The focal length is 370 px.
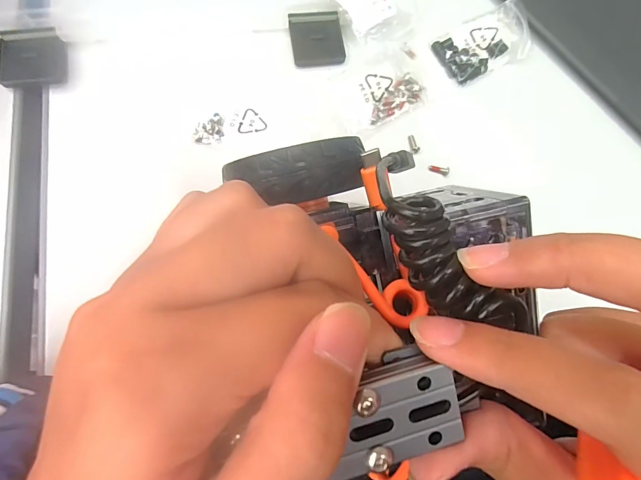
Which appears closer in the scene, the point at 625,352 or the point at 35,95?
the point at 625,352

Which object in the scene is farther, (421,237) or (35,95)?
(35,95)

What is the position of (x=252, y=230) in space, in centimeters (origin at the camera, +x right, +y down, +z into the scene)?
(-1.5, -0.2, 8.3)

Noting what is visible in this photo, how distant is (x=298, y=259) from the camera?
0.290 ft

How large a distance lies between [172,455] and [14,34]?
310 mm

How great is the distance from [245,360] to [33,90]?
0.922 ft

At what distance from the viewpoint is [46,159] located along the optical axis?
0.245m

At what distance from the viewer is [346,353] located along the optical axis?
8.1cm

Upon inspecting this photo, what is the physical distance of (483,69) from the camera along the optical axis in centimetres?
27.0

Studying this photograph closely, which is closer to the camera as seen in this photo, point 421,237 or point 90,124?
point 421,237

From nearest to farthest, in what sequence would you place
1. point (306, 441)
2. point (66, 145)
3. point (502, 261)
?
point (306, 441) → point (502, 261) → point (66, 145)

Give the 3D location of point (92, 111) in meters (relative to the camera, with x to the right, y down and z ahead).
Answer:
(-0.155, -0.088, 0.253)

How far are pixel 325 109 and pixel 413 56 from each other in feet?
0.285

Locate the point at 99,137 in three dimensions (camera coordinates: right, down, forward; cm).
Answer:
(-14.9, -7.0, 25.1)

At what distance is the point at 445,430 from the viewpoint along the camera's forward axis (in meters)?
0.098

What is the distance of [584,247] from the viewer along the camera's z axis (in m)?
0.085

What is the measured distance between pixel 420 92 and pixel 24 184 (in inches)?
10.84

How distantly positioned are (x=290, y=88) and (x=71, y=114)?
0.150 metres

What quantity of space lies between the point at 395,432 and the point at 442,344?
26mm

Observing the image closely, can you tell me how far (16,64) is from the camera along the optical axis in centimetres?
24.9

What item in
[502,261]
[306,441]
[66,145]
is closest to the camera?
[306,441]

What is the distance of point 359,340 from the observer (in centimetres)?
8.4

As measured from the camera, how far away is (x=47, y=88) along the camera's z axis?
25.1 centimetres
